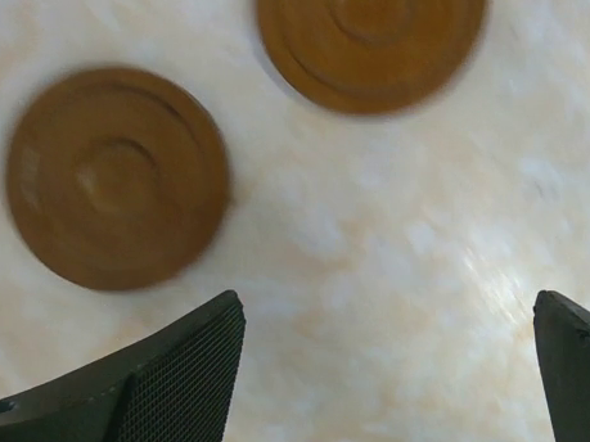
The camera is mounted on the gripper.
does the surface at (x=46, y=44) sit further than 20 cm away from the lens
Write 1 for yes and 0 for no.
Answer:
1
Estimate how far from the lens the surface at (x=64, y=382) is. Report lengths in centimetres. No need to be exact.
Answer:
Roughly 9 cm from the viewpoint.
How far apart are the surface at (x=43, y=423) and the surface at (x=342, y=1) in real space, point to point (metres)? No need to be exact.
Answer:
That's roughly 0.23 m.
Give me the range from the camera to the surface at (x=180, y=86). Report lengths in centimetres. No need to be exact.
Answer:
It's 28 cm away.
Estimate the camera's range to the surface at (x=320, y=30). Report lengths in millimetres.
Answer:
About 262 mm from the camera.
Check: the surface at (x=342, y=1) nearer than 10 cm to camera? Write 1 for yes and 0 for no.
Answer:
0
